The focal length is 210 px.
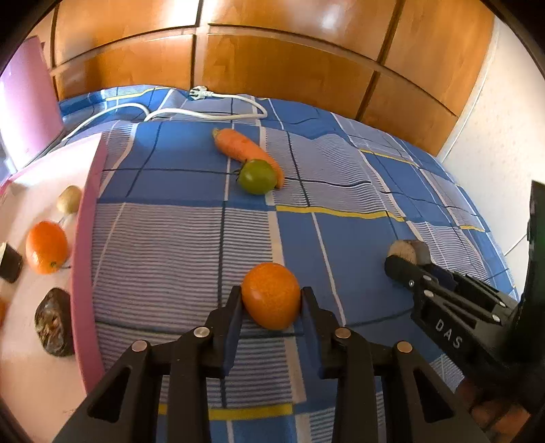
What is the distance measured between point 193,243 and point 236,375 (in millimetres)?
94

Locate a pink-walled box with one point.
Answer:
(89, 239)

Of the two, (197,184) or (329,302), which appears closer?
(329,302)

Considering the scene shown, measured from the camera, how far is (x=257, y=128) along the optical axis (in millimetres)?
256

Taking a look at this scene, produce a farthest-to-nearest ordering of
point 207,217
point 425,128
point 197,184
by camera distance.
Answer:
point 425,128 → point 197,184 → point 207,217

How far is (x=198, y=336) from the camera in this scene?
0.073 metres

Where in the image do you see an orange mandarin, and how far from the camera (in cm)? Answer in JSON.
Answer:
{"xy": [271, 295], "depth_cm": 10.4}

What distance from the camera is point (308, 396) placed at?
0.094 metres

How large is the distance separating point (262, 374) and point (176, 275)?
0.269 ft

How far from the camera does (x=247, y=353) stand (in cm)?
10.6

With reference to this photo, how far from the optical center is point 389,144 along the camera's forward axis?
1.218ft

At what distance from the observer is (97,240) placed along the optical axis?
0.408 ft

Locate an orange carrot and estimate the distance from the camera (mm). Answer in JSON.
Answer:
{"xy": [238, 145], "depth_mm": 205}

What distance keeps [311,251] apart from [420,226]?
0.564 ft

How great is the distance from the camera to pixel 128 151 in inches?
7.77

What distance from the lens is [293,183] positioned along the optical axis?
0.704 feet

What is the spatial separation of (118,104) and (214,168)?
33.8 centimetres

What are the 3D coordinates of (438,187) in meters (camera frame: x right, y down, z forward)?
(0.347, -0.103, 0.320)

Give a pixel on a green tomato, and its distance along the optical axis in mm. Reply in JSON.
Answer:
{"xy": [256, 176], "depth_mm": 176}

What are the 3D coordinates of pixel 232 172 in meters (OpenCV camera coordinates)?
(-0.039, -0.066, 0.205)

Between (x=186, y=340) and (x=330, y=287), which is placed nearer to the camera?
(x=186, y=340)
